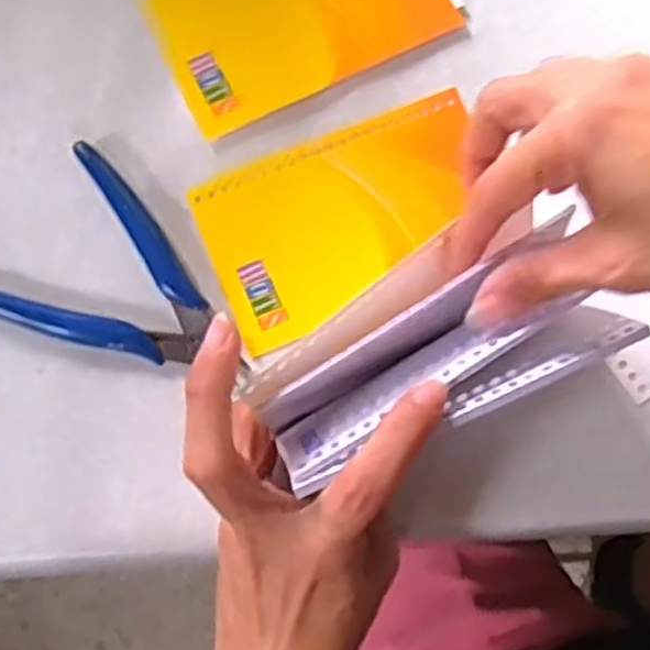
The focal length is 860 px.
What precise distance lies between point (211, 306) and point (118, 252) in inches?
1.84

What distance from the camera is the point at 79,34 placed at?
0.40 m

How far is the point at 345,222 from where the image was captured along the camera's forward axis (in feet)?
1.22

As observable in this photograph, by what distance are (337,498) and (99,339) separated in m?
0.15

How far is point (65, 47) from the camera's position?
0.40m

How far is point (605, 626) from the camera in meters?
0.48

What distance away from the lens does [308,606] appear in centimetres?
29.4

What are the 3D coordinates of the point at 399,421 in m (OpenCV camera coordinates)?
(0.024, 0.031, 0.270)

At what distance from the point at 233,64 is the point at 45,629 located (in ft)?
2.90

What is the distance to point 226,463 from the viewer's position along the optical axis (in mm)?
270

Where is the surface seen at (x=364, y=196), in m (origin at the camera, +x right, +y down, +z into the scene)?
(0.017, -0.056, 0.373)

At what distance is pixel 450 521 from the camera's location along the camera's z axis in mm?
346

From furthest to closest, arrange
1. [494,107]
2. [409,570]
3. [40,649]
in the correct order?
1. [40,649]
2. [409,570]
3. [494,107]

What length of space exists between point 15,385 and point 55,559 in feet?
0.24

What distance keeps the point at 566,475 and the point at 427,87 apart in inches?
7.13

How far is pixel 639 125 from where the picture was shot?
0.758ft

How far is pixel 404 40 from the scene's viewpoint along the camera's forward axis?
38.7 cm

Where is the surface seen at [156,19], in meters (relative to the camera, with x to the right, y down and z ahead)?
(-0.073, -0.133, 0.379)

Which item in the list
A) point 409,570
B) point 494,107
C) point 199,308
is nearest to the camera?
point 494,107

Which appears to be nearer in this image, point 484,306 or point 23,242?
point 484,306

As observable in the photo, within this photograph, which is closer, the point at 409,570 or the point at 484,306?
the point at 484,306

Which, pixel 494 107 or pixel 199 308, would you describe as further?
pixel 199 308

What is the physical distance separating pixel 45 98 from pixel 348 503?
0.793 ft
